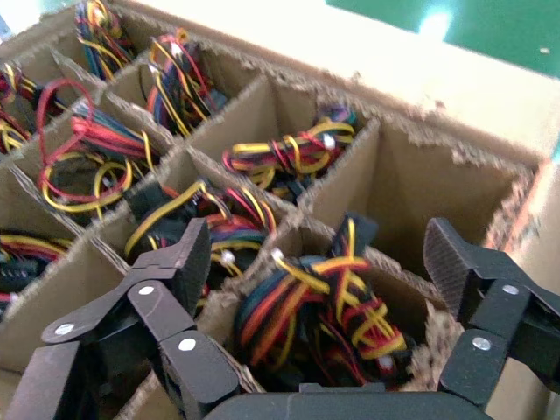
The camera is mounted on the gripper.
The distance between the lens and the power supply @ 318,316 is 20.9 centimeters.
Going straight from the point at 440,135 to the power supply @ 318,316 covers 12.7 centimeters.
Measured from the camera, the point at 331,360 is 21.8 centimeters away.
